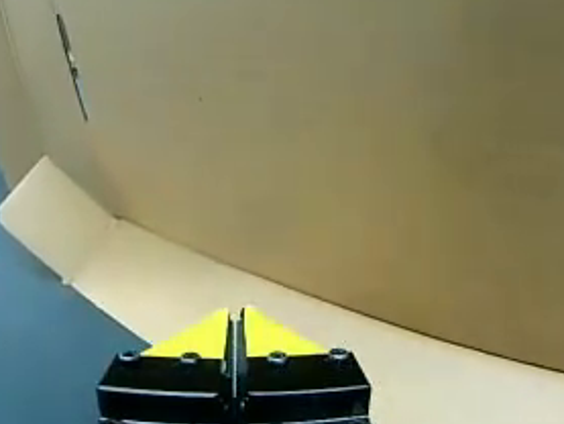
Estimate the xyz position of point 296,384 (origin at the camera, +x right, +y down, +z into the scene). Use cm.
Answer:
(0.3, 3.5, 8.1)

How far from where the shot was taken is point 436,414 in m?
0.098

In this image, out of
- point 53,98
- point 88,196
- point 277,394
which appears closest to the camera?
point 277,394

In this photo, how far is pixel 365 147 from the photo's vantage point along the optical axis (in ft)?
0.313

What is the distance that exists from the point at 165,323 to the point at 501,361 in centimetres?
10.5

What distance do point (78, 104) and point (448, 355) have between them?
0.154 meters

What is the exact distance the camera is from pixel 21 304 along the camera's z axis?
0.493 feet

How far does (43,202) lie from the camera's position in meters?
0.163

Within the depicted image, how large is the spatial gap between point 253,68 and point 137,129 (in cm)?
5.7

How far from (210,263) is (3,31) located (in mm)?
135

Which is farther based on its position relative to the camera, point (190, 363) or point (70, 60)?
point (70, 60)

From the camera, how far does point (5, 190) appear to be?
0.239m

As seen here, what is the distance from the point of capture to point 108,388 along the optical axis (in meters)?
0.076

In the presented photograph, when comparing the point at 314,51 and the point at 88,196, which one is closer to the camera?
the point at 314,51

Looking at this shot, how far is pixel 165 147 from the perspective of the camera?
13.4cm

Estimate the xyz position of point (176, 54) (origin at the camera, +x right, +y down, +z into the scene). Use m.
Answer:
(-0.029, -0.043, 0.109)

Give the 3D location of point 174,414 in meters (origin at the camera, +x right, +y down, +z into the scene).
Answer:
(-0.020, 0.040, 0.076)

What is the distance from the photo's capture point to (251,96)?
105mm

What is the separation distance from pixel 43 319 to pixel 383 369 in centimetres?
12.2

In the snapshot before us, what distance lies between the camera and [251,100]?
0.345 ft

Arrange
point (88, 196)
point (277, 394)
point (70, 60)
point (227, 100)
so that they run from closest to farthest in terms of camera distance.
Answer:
point (277, 394), point (227, 100), point (70, 60), point (88, 196)

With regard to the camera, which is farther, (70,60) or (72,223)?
(72,223)

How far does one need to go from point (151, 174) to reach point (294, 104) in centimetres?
7.0
